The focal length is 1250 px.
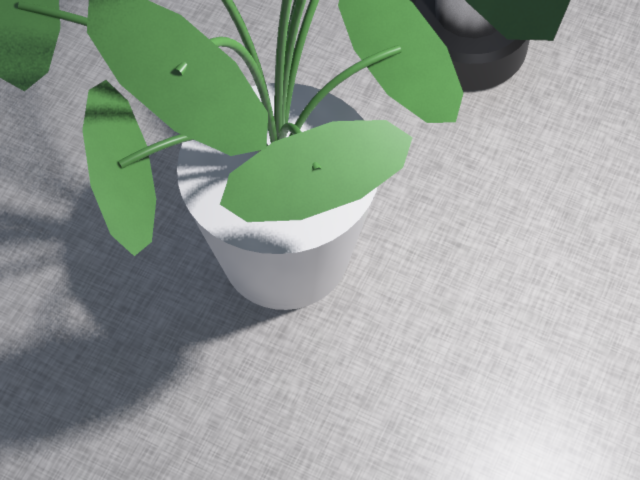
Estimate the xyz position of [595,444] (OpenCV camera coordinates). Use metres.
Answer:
(0.145, 0.108, 0.657)

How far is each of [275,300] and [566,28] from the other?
0.888 ft

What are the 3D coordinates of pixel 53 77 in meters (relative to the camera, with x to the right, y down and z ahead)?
(-0.167, -0.102, 0.780)

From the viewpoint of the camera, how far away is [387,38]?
1.938ft

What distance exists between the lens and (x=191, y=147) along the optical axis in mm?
641

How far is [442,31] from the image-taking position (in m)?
0.75

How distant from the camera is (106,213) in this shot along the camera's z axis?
1.750 feet

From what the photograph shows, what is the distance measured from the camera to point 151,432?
0.66 metres

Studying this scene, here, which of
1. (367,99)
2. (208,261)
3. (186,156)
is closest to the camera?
(186,156)

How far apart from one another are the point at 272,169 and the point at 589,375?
244 millimetres

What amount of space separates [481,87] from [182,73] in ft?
1.07

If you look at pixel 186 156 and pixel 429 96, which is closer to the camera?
pixel 429 96

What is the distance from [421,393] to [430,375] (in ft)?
0.04

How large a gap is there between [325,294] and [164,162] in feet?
0.44

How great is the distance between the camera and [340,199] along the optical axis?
0.53m

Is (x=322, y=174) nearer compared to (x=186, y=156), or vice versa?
(x=322, y=174)

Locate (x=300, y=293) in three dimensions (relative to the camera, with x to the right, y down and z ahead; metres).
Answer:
(-0.011, 0.029, 0.674)

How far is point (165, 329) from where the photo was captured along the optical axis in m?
0.69

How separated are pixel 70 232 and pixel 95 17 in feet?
0.89

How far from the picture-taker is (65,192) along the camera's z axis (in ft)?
2.42

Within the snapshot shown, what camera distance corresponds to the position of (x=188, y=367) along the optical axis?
0.68 meters

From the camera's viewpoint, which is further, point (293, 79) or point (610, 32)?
point (610, 32)

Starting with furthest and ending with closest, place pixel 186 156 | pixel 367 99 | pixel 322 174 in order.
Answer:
pixel 367 99
pixel 186 156
pixel 322 174
